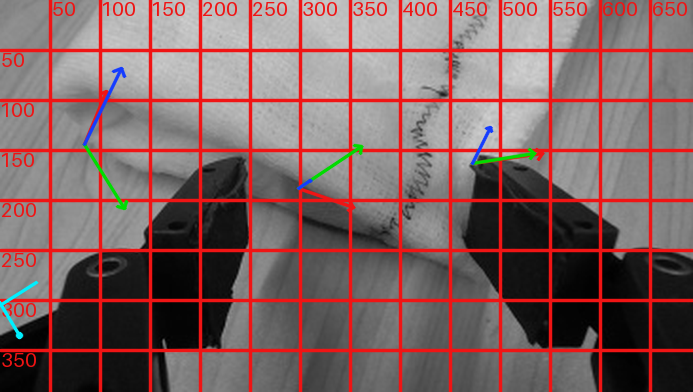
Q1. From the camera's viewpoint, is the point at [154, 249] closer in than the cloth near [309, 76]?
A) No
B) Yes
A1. B

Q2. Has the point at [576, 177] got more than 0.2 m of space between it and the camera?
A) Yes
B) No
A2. B

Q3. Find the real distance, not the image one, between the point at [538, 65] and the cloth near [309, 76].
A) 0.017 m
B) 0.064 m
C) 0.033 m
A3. B

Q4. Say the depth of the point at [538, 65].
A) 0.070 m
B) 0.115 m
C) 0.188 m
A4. B

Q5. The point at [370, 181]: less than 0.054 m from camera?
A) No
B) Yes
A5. A

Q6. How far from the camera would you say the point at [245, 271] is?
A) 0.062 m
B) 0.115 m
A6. B

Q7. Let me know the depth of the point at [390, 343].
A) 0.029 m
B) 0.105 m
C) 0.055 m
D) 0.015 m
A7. B

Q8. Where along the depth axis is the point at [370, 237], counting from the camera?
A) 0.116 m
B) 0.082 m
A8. A

